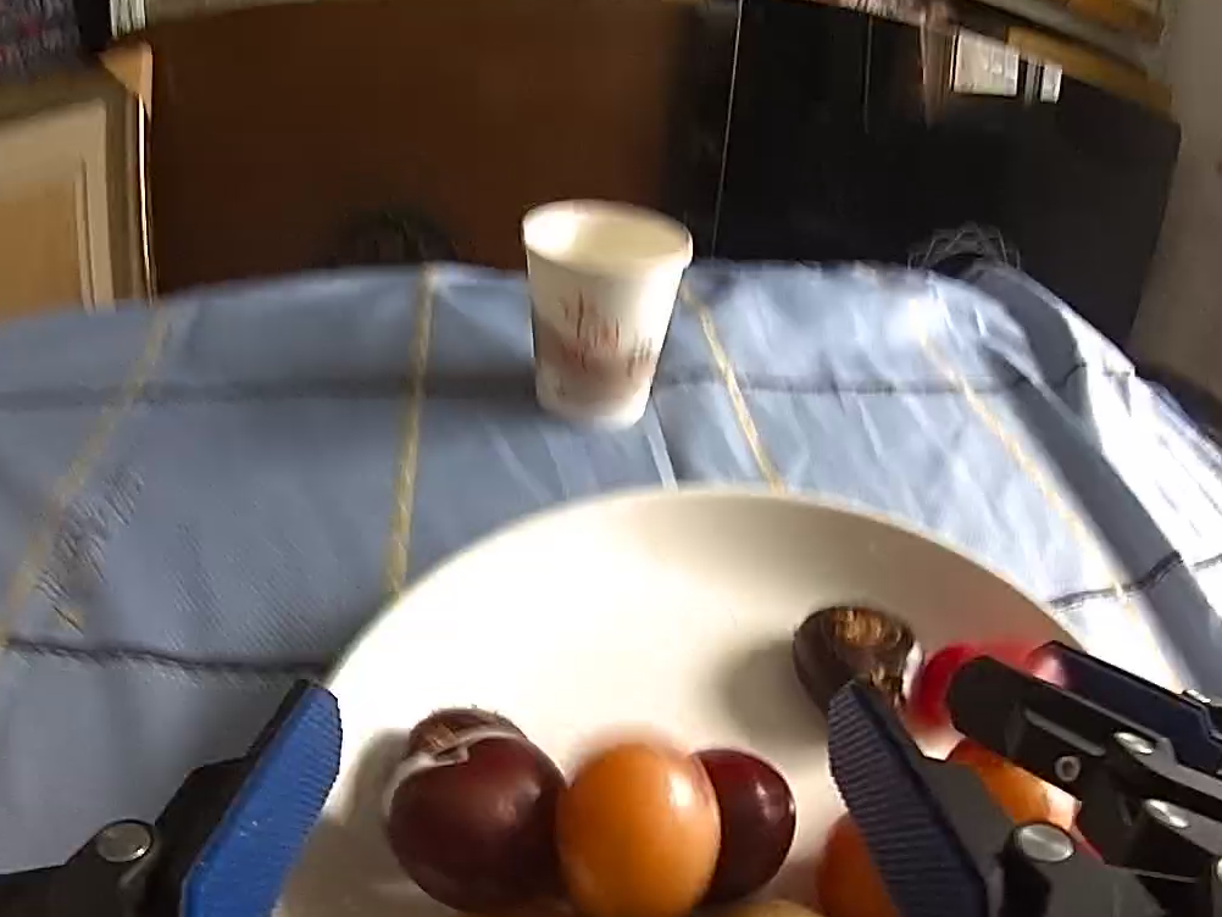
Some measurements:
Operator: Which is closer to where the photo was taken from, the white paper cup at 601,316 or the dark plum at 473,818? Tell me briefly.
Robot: The dark plum.
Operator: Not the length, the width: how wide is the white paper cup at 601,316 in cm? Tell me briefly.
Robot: My estimate is 6.0 centimeters.
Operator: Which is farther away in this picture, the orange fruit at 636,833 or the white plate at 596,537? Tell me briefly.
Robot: I think the white plate.
